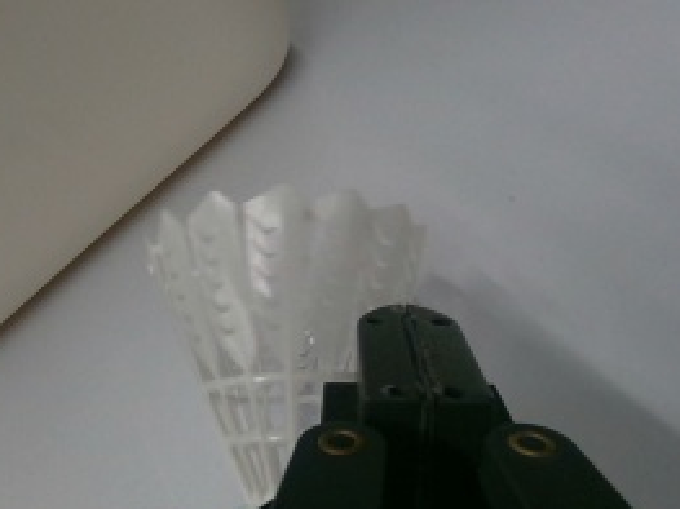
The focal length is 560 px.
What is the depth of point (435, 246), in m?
0.15
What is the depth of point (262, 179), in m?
0.19
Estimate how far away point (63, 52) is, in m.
0.16
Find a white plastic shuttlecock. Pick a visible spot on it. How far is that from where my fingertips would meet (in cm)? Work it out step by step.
Where the fingertips would meet: at (390, 342), depth ≈ 11.2 cm
White plastic shuttlecock: at (275, 264), depth ≈ 11.3 cm
Ahead = object depth − fingertip depth = 11.3 − 11.2 = 0.1 cm
Right of the fingertips ≈ -2.3 cm
Down from the fingertips ≈ -1.6 cm
Total distance = √(ahead² + right² + down²) = √(0.1² + (-2.3)² + (-1.6)²) = 2.8 cm
